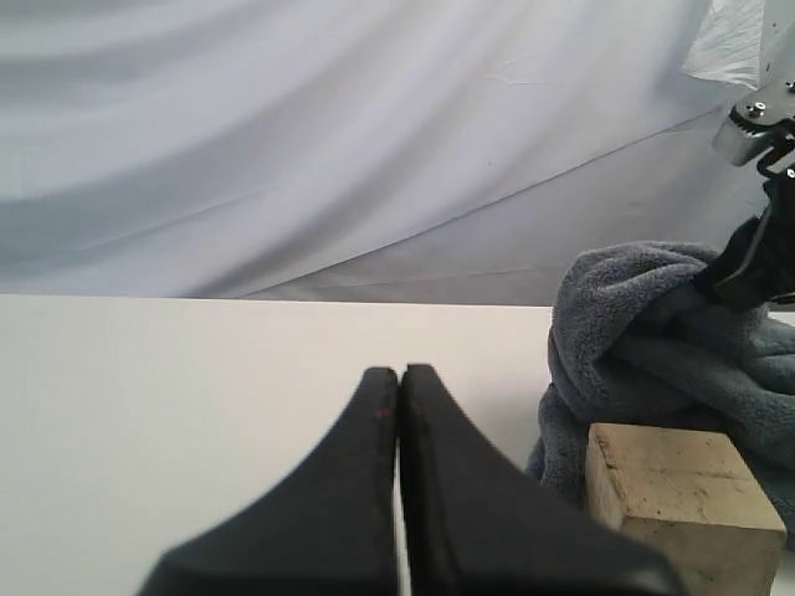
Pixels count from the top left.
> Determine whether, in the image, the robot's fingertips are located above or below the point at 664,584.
In the image, the robot's fingertips are above the point at 664,584.
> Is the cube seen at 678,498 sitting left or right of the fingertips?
Right!
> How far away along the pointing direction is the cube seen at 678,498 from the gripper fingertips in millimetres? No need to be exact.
The cube seen at 678,498 is 61 mm ahead.
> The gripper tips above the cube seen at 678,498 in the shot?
Yes.
